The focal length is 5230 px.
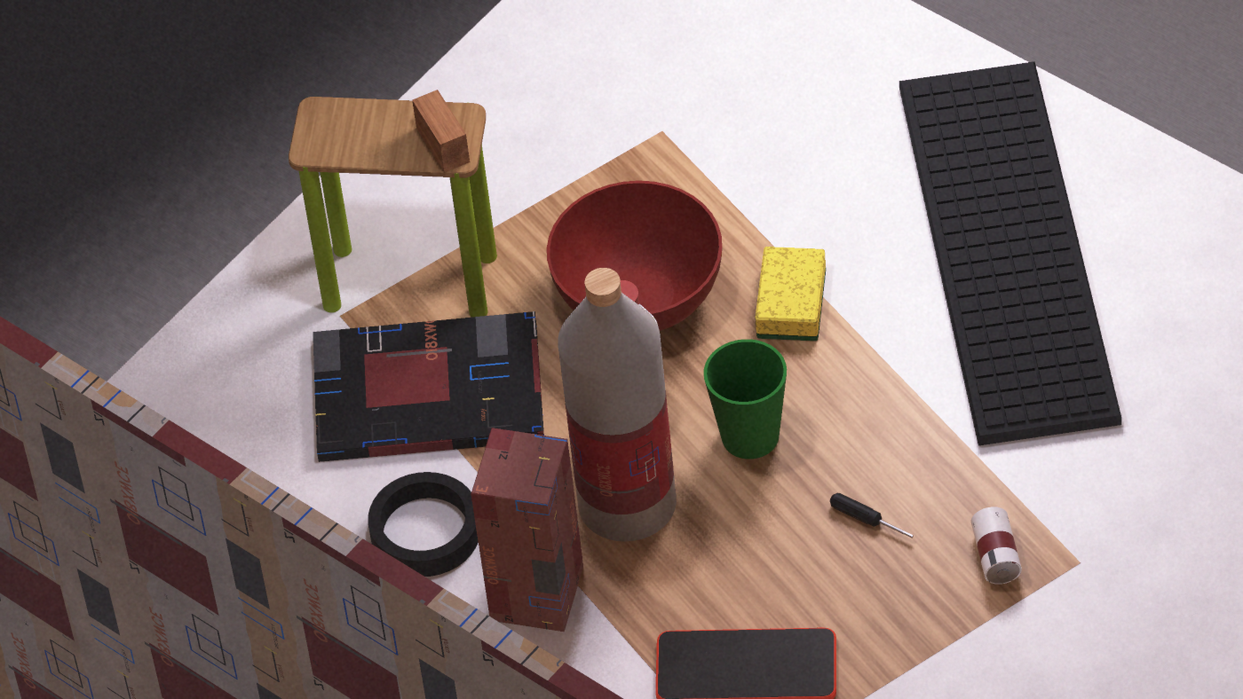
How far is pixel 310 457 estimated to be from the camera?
4721 mm

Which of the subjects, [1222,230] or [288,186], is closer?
[1222,230]

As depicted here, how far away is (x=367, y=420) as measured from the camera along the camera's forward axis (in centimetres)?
472.5

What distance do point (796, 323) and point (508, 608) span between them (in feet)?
1.311

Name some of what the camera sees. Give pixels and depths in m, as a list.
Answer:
- book [425, 385]: 4.745 m
- bowl [639, 247]: 4.832 m

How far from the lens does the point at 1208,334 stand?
15.546ft

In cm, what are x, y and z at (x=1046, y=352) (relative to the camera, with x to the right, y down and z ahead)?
(38.3, 0.3, 471.7)

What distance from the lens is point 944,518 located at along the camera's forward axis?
462.9cm

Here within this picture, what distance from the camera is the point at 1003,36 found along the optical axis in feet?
19.240

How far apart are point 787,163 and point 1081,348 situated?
14.25 inches

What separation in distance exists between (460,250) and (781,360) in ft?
1.058

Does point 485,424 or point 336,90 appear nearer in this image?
point 485,424

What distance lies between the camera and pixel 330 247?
187.42 inches

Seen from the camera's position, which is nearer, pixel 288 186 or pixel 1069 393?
pixel 1069 393

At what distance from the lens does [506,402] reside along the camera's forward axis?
472.7 centimetres

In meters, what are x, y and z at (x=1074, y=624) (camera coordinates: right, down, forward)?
(0.394, 0.239, 4.549)

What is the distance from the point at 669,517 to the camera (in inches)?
182.95

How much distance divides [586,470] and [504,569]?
0.121m
